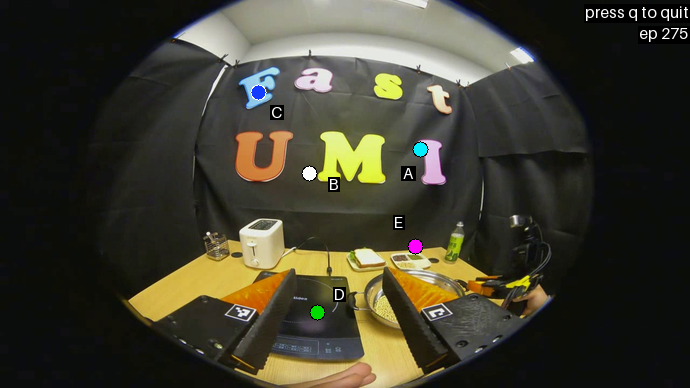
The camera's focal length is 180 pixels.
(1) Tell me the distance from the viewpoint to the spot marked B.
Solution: 84.8 cm
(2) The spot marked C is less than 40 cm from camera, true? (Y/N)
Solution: N
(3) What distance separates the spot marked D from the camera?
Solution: 29.8 cm
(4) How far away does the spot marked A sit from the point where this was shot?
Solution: 90.4 cm
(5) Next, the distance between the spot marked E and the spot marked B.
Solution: 75.4 cm
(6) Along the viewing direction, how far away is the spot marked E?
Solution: 90.9 cm
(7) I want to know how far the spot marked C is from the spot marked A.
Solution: 104.1 cm
